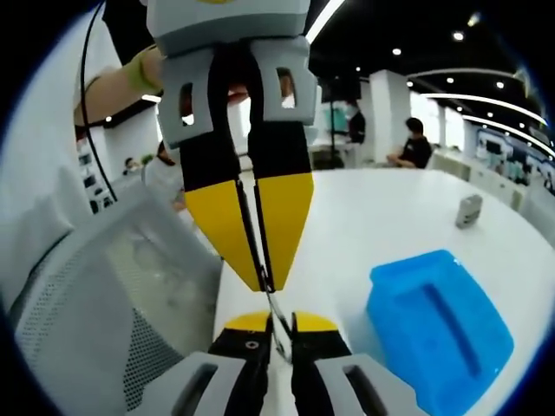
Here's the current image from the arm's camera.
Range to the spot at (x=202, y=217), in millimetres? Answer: Estimated at 63 millimetres.
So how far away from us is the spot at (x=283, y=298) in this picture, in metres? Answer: 0.203 metres or so.
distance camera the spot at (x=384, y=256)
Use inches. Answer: The depth is 9.6 inches.
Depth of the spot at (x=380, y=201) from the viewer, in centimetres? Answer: Estimated at 42.5 centimetres.
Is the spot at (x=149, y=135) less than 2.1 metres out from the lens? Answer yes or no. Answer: No.
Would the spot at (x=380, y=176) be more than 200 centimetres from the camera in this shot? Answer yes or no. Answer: No.
